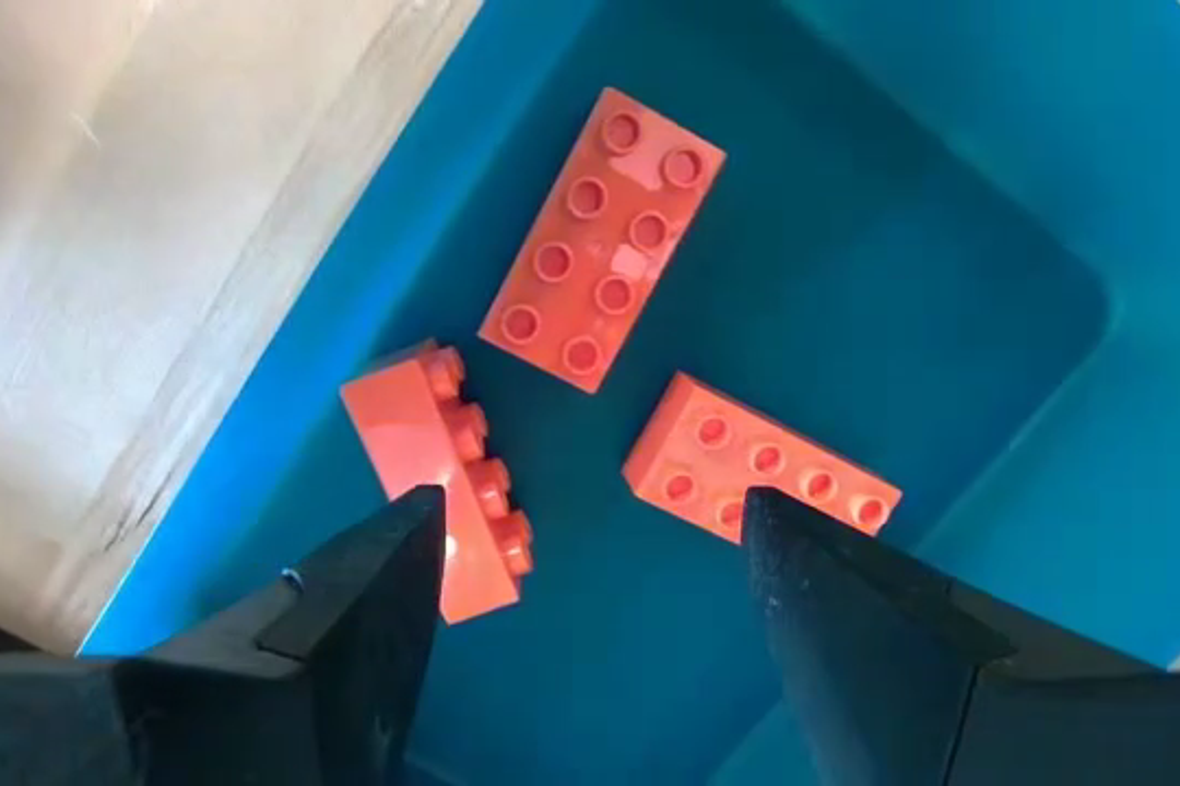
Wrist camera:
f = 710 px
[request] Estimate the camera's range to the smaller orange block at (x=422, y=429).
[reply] 16.3 cm
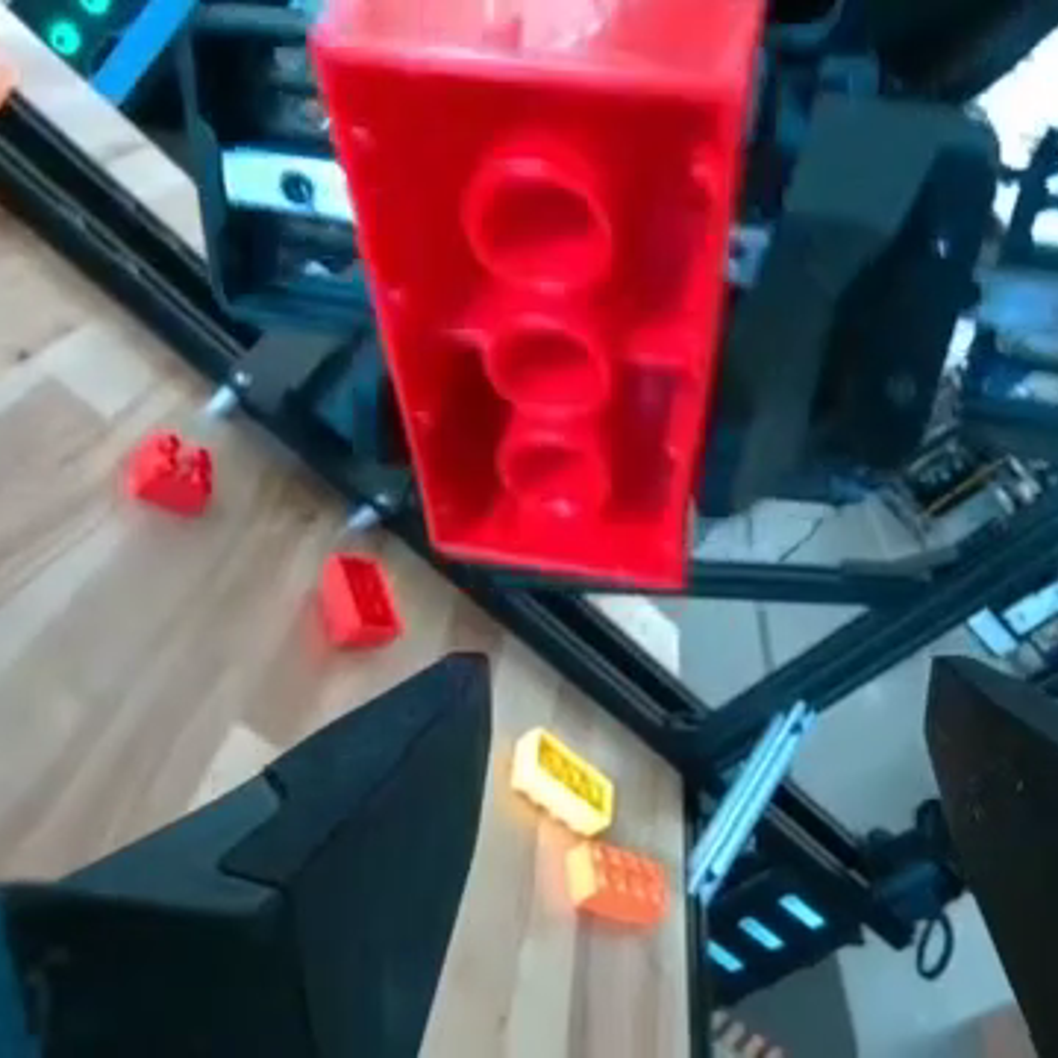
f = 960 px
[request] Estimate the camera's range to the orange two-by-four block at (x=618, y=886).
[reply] 54.2 cm
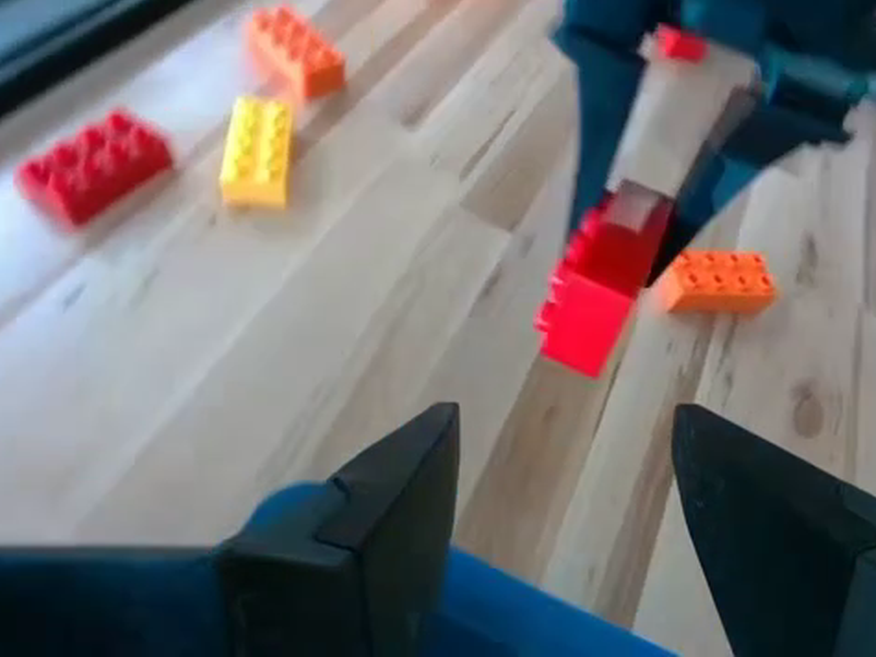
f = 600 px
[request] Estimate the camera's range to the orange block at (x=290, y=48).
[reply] 37.4 cm
